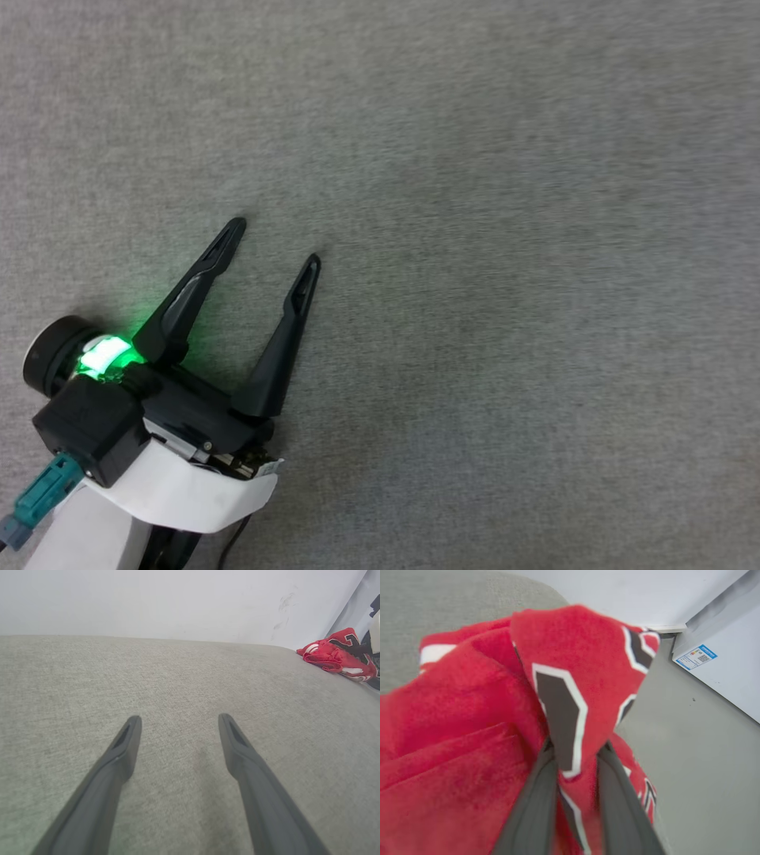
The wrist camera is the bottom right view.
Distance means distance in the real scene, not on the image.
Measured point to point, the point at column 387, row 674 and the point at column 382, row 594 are 3.1 inches apart.
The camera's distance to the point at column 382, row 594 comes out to 5.9 inches.
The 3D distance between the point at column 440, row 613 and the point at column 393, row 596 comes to 1.5 inches.
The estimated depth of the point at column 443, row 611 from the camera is 6.4 inches.
